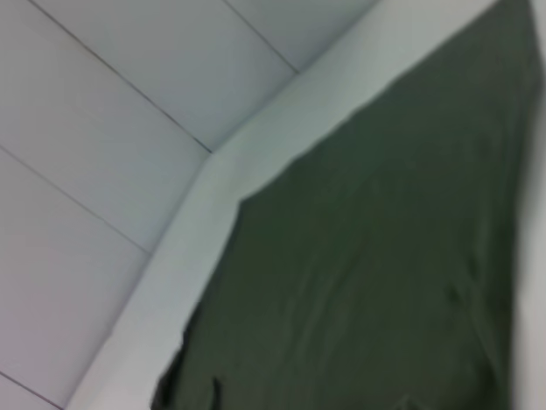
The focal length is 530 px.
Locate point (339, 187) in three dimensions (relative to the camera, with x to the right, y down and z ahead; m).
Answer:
(0.079, -0.020, 0.625)

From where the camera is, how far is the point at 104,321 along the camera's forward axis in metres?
1.11

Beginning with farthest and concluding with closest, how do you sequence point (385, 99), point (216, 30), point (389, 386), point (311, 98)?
1. point (216, 30)
2. point (311, 98)
3. point (385, 99)
4. point (389, 386)

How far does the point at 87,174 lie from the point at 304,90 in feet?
1.76

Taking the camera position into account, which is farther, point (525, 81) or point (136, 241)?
point (136, 241)

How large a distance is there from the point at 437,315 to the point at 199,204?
0.89 metres

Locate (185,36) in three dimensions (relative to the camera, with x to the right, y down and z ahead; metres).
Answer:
(-0.205, -0.394, 1.248)

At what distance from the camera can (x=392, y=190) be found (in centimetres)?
51.3

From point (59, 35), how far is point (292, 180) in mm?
848

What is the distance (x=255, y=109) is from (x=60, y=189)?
49.8 cm

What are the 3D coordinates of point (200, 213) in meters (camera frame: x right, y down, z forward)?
(-0.155, 0.018, 1.139)

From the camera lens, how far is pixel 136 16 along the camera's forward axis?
4.087ft

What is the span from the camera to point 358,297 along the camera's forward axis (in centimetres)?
44.3

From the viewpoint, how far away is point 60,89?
1265 mm

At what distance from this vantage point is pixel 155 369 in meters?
0.74

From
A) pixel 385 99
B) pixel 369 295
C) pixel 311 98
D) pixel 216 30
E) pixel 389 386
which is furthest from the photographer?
pixel 216 30

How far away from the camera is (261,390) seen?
0.47 meters

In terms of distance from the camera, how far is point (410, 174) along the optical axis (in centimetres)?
50.4

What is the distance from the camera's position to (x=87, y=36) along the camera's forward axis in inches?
51.96

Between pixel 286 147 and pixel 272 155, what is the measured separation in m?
0.05

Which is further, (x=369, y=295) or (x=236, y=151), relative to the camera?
(x=236, y=151)

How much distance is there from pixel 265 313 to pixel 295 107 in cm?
59.2

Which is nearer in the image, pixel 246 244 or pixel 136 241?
pixel 246 244
